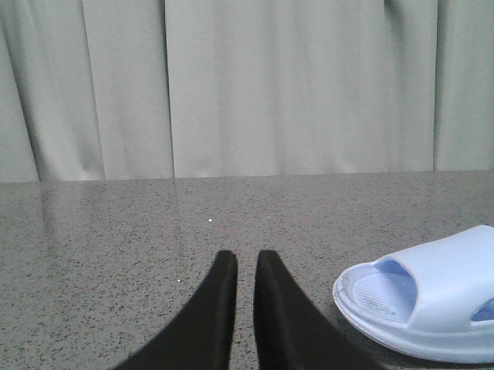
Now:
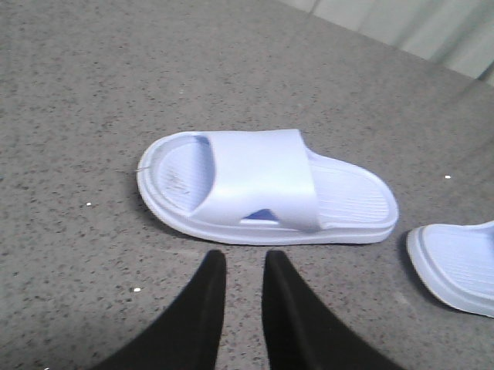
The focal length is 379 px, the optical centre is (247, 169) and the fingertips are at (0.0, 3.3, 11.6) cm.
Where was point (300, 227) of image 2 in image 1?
out of view
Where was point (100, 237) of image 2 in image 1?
out of view
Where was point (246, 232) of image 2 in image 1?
[487, 341]
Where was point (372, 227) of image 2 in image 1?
out of view
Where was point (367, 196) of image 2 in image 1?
out of view
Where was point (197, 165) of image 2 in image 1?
[389, 292]
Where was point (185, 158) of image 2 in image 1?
[374, 286]
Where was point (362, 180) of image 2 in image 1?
out of view
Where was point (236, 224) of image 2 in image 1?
[468, 329]
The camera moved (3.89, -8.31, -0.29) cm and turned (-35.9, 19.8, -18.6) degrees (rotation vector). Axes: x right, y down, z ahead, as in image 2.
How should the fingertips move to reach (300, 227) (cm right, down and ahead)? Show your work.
In image 1: out of view, so can't triangulate
Depth ≈ 29.1 cm
Right of the camera = (x − centre x) × depth / focal length = (300 − 247) × 29.1 / 379 = 4.1 cm
Down from the camera = (y − centre y) × depth / focal length = (227 − 169) × 29.1 / 379 = 4.5 cm
From the fingertips = (right, down, depth) − fingertips = (4.1, 4.5, 29.1) − (0.0, 3.3, 11.6) = (4.1, 1.2, 17.5) cm
Is that point where the fingertips would close? no
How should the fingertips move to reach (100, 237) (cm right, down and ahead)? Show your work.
In image 1: out of view, so can't triangulate
Depth ≈ 25.5 cm
Right of the camera = (x − centre x) × depth / focal length = (100 − 247) × 25.5 / 379 = -9.9 cm
Down from the camera = (y − centre y) × depth / focal length = (237 − 169) × 25.5 / 379 = 4.6 cm
From the fingertips = (right, down, depth) − fingertips = (-9.9, 4.6, 25.5) − (0.0, 3.3, 11.6) = (-9.9, 1.3, 13.9) cm
Is that point where the fingertips would close? no
